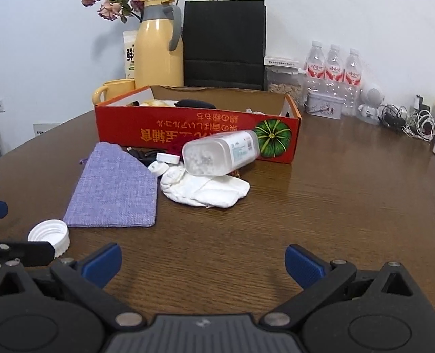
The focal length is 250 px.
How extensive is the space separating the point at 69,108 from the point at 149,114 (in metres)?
0.947

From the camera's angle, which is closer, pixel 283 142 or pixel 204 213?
pixel 204 213

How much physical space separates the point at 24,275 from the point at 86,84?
3.718 ft

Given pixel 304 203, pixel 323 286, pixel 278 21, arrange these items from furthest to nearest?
pixel 278 21
pixel 304 203
pixel 323 286

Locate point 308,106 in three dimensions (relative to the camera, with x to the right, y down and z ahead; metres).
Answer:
(0.266, -0.205, 0.681)

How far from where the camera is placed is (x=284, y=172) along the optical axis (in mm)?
344

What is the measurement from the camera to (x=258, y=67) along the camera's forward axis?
67.8cm

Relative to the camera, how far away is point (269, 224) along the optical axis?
9.54 inches

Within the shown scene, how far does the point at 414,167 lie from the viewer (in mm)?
408

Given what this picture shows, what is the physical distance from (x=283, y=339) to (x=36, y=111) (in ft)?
4.983

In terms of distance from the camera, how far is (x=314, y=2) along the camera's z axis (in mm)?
629

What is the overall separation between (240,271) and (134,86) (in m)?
0.636

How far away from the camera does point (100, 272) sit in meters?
0.099

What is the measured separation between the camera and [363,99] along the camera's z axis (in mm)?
693

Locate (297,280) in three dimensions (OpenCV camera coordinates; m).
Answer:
(0.041, 0.052, 0.115)

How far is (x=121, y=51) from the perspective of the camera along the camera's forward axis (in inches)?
34.05

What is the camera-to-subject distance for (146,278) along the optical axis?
0.177 m

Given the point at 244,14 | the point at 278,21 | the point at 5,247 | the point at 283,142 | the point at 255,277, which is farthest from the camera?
the point at 278,21

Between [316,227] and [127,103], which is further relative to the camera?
[127,103]

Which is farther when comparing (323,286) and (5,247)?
(5,247)

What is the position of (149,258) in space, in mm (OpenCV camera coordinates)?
(-56, 68, 196)

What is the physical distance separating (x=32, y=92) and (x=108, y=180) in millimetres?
1267

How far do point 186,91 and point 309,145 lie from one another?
0.303 metres
